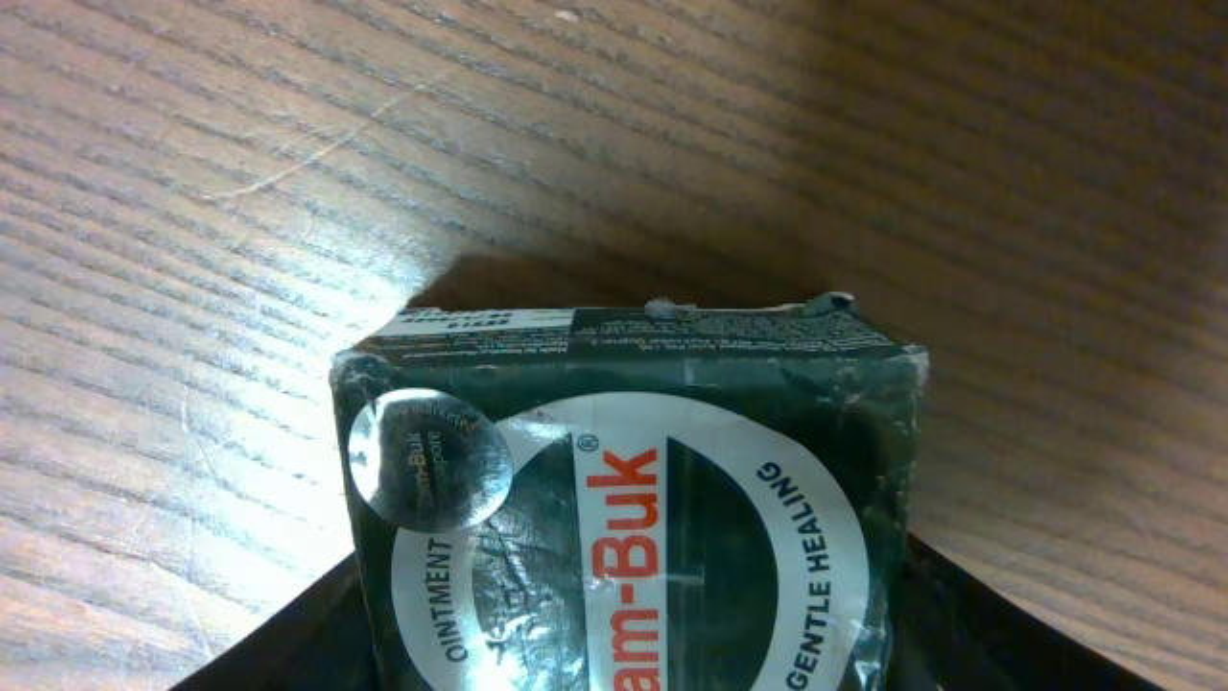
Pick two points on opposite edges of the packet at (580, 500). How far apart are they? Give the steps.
True span ≈ 6.1 cm
Edge pixels: (350, 509), (908, 489)
Span in the image = √((908 − 350)² + (509 − 489)²) = 558 px
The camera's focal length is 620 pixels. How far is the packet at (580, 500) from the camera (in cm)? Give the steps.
Depth = focal length × true span ÷ span in the image = 620 × 6.1 ÷ 558 = 6.8 cm
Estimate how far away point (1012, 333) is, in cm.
8.7
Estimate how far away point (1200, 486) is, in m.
0.09
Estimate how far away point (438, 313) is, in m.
0.08
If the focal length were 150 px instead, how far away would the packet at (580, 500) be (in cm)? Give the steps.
Depth = focal length × true span ÷ span in the image = 150 × 6.1 ÷ 558 = 1.6 cm
